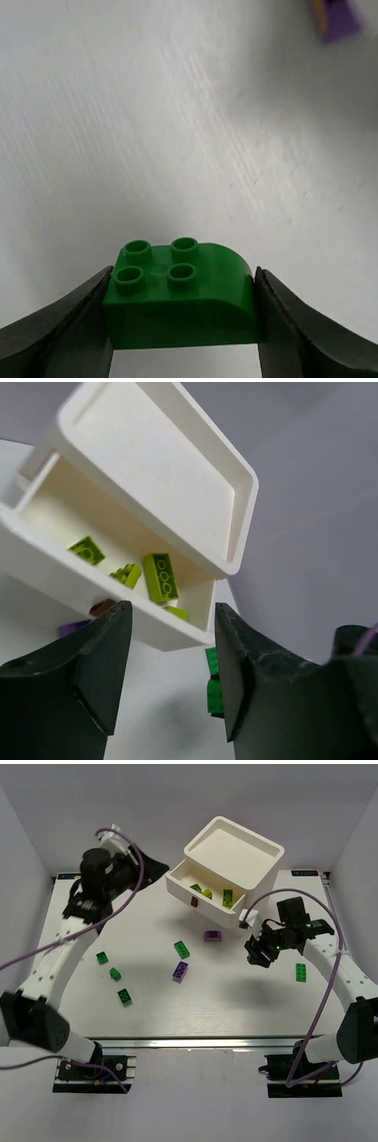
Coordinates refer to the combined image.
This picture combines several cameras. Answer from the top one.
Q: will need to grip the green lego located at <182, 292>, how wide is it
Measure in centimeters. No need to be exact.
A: Just about 5 centimeters.
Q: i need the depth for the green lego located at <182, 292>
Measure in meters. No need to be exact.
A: 0.12 meters, roughly.
